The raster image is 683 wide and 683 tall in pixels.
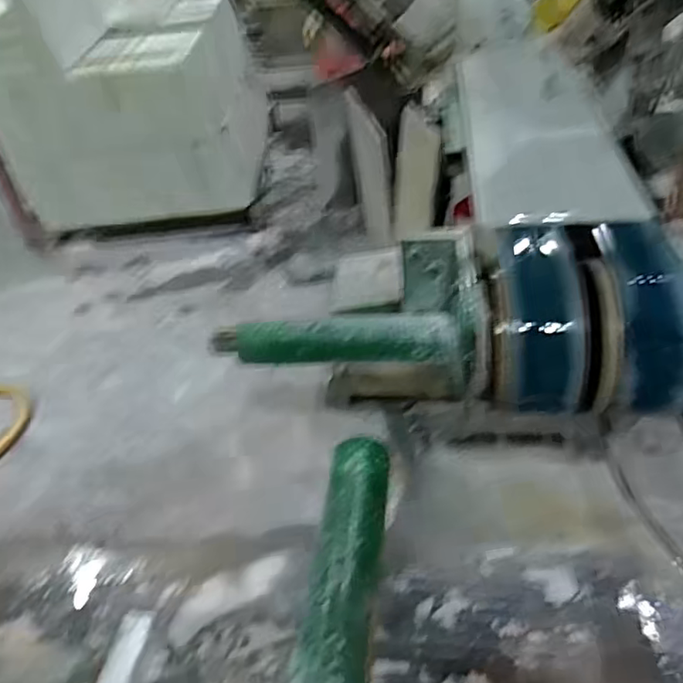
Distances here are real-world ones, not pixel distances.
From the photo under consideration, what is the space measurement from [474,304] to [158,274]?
1.75m

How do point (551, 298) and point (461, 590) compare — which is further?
point (461, 590)

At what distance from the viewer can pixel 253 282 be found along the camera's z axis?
96.36 inches

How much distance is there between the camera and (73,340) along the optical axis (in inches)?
85.85

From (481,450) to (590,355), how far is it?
2.598 feet

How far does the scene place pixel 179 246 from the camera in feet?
8.73

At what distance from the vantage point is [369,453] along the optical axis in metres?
0.85

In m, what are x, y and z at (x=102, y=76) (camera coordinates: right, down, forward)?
(-0.858, -0.950, 2.208)

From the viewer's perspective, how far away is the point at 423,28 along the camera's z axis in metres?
1.90

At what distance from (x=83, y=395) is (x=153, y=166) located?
0.93 meters

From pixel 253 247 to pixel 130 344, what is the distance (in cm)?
70.5

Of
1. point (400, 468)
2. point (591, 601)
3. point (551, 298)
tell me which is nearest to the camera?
point (551, 298)

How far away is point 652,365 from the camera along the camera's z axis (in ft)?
3.39

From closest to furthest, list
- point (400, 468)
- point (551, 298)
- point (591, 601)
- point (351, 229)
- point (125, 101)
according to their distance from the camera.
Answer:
1. point (551, 298)
2. point (591, 601)
3. point (400, 468)
4. point (125, 101)
5. point (351, 229)

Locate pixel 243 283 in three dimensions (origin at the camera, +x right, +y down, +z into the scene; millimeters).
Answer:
(-389, -229, 2447)

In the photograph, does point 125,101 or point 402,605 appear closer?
point 402,605

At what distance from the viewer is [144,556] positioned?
1.58 metres

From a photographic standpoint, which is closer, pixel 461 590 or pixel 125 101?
pixel 461 590

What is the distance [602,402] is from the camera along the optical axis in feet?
3.23

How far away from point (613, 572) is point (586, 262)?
0.76m

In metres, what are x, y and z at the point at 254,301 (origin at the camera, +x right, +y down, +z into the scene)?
(-0.330, -0.151, 2.336)

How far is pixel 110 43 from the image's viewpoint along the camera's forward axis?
2372mm

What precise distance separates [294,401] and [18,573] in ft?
2.75
